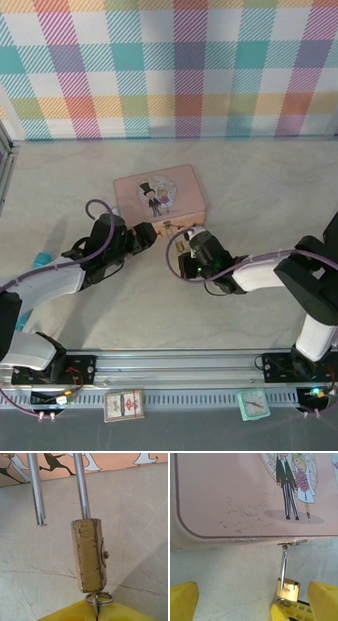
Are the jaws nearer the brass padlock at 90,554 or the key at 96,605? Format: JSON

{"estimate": "key"}

